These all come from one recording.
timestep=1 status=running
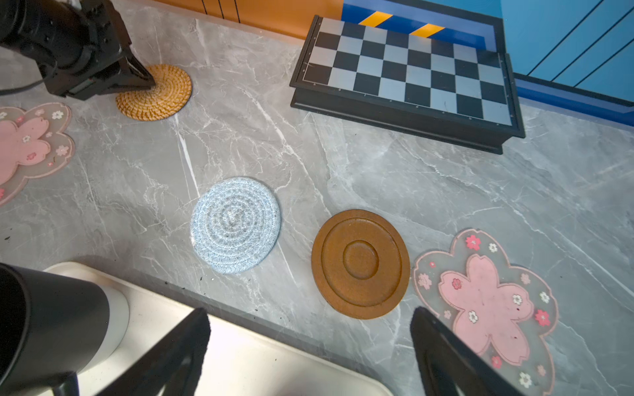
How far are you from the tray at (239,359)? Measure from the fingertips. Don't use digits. one hundred sixty-eight millimetres
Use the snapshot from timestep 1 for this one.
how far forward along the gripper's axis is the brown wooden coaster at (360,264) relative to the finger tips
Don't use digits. one hundred twenty-eight millimetres
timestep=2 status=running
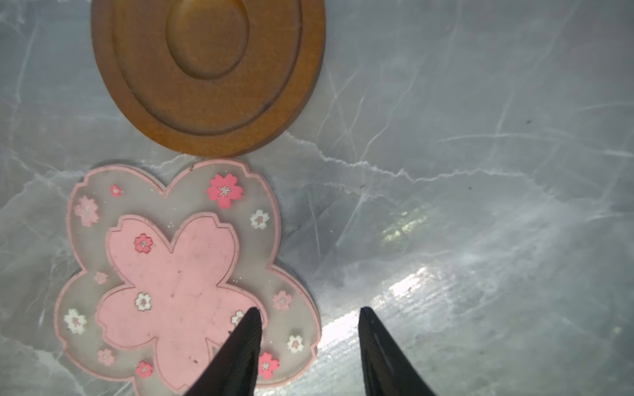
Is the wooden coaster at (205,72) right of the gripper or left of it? left
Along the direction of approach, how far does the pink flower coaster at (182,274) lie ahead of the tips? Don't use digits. thirty-one millimetres
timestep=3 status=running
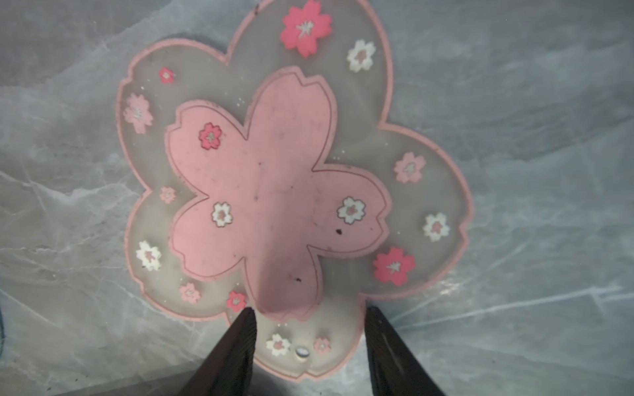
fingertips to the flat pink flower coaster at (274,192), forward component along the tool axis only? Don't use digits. twenty-two millimetres
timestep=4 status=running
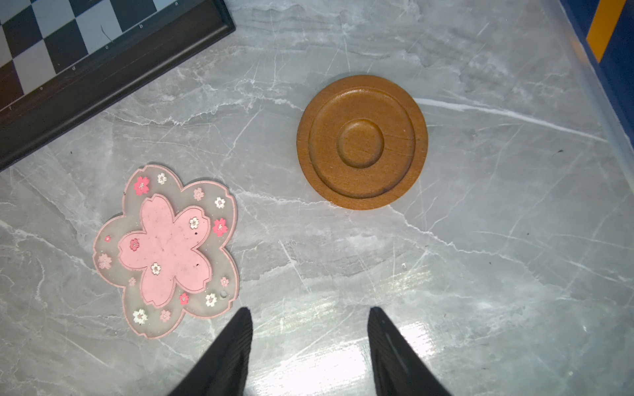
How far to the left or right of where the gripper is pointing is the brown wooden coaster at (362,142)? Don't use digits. forty-nine millimetres right
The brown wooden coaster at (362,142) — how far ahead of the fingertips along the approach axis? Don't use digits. one hundred thirty-one millimetres
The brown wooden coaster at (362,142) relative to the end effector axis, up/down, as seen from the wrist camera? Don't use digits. thirty-six millimetres up
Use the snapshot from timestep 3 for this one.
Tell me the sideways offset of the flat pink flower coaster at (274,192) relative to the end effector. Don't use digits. thirteen millimetres left
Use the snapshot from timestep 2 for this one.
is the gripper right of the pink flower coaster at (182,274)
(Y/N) Y
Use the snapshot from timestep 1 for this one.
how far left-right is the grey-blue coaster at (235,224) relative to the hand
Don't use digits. eighty-four millimetres left
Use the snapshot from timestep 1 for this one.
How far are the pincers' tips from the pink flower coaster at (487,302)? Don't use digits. two hundred fifty-three millimetres
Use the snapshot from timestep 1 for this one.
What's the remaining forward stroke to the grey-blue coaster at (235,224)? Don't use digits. one hundred fifty-five millimetres
